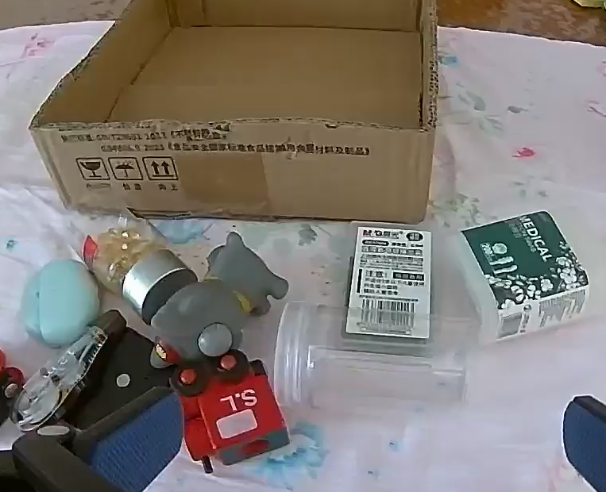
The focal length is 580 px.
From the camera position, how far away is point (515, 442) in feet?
0.888

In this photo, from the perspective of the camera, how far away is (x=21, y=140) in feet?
1.500

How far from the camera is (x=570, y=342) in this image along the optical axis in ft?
1.003

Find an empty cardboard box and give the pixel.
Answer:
(245,113)

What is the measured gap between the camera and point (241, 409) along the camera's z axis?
268mm

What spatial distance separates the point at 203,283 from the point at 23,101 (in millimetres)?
329

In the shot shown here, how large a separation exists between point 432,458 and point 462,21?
44.6 centimetres

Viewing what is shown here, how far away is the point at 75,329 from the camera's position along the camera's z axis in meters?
0.318

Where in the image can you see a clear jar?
(368, 355)

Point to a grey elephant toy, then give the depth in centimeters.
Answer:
[217,300], 28.8 centimeters

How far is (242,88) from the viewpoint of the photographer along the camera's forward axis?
46.3cm

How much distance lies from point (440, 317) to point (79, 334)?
0.674ft

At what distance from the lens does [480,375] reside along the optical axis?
298 millimetres

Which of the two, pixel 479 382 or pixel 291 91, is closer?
pixel 479 382

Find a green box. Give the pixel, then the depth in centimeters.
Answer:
[526, 276], 28.9 centimeters

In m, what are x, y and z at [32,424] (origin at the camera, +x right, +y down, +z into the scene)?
(-0.146, 0.093, 0.282)

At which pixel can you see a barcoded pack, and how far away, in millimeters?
(391, 284), 330 millimeters

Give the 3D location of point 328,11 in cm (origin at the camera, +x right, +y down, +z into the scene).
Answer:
(1.9, -21.5, 51.2)

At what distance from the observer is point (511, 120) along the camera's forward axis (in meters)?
0.438

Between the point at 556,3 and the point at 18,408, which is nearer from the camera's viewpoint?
the point at 18,408

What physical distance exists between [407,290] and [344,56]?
248 mm

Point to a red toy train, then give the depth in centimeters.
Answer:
[233, 411], 26.7 centimeters

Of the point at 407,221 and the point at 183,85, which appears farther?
the point at 183,85
